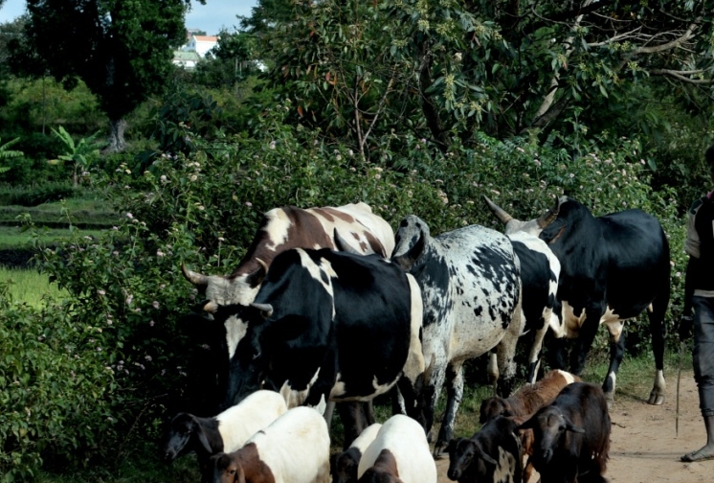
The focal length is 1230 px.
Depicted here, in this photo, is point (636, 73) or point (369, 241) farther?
point (636, 73)

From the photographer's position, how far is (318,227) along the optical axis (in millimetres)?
8801

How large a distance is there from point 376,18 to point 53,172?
31.3 metres

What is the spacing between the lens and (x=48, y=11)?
140 feet

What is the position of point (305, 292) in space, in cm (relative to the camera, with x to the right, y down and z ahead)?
(-31, 31, 737)

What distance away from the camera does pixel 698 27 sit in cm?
1485

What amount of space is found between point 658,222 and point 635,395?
1.59 meters

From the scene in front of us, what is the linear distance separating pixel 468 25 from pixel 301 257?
245 inches

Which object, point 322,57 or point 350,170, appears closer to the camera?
point 350,170

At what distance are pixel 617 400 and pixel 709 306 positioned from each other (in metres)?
2.81

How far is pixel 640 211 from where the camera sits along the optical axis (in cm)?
1131

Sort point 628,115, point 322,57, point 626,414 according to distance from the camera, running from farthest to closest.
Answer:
point 628,115 → point 322,57 → point 626,414

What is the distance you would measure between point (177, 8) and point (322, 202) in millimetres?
35023

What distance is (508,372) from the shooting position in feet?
31.3

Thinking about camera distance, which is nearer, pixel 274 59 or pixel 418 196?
pixel 418 196

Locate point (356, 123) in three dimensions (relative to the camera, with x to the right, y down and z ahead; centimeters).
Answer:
(0, -126, 1311)

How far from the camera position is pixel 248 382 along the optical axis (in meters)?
6.97

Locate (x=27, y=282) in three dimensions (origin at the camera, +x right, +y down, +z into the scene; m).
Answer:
(-4.12, 0.51, 15.44)

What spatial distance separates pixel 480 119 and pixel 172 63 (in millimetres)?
33300

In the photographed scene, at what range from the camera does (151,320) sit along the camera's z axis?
817 cm

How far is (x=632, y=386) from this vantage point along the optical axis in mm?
11564

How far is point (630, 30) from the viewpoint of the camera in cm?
1516

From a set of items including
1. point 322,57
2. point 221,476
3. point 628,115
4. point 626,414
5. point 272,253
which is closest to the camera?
point 221,476
